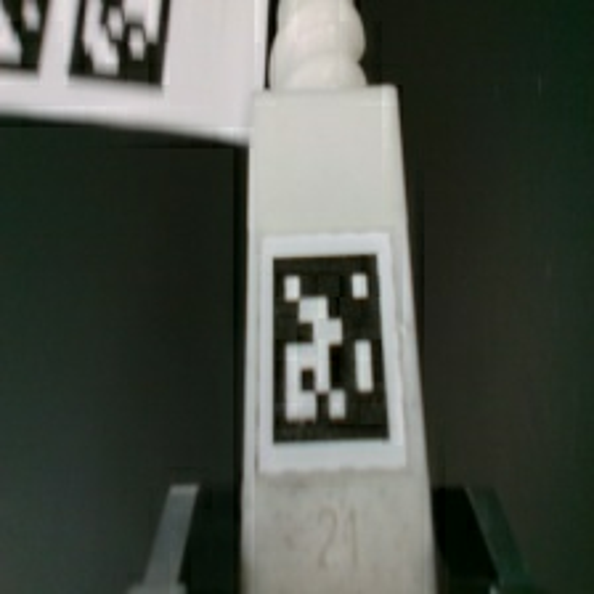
The camera is separated from the spot at pixel (486, 94) by twenty-one centimetres.
The spot at pixel (544, 51) lies at roughly twenty-one centimetres from the camera.
Relative to the camera, the spot at pixel (539, 404) sits at a depth of nineteen centimetres.
The real-world distance between the spot at pixel (22, 560) and the spot at pixel (51, 361) is approximately five centimetres.
The distance of the spot at pixel (70, 354) from the spot at pixel (539, 404) is about twenty-one centimetres.
Seen from the camera, the spot at pixel (22, 560) lies at a depth of seventeen centimetres.
